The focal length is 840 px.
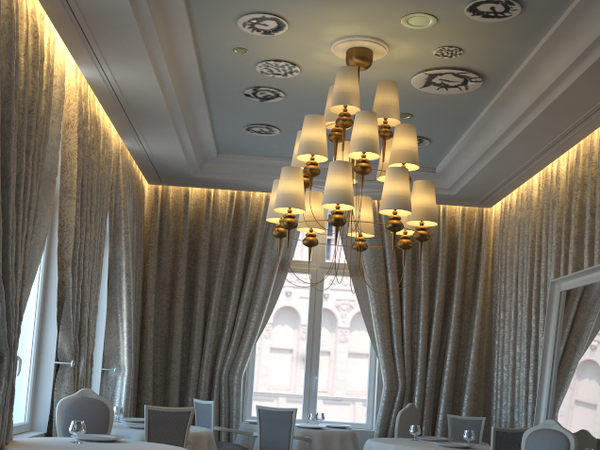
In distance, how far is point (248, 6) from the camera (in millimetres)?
6712

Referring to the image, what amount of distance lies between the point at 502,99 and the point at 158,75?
3.33m

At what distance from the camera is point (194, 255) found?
12.1 m

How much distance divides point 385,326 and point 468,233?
1912mm

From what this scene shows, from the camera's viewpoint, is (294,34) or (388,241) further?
(388,241)

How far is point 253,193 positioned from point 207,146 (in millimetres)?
1750

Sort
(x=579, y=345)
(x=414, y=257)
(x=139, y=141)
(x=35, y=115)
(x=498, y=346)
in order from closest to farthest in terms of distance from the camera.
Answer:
(x=35, y=115), (x=579, y=345), (x=139, y=141), (x=498, y=346), (x=414, y=257)

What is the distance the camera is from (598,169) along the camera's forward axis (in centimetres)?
843

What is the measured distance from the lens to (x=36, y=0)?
655cm

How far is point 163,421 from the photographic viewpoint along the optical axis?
753cm

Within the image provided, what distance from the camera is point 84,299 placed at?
8.27 metres

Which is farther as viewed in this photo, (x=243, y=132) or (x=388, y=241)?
(x=388, y=241)

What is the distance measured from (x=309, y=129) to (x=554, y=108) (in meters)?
2.48

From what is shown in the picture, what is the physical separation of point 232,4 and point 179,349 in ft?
20.0

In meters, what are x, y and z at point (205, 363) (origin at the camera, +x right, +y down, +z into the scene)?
(-1.32, 1.92, 11.50)

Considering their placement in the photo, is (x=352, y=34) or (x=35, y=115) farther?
(x=352, y=34)

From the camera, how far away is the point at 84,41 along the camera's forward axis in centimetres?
693

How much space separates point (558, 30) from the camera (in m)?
6.69

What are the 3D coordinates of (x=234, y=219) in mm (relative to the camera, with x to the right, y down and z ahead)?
(-954, -79, 12173)

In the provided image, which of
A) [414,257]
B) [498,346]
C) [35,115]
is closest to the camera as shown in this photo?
[35,115]

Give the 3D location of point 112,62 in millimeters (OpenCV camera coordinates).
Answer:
(-1633, -1410, 7375)

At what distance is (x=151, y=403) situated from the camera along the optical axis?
11.4 m

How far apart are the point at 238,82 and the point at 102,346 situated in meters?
4.06
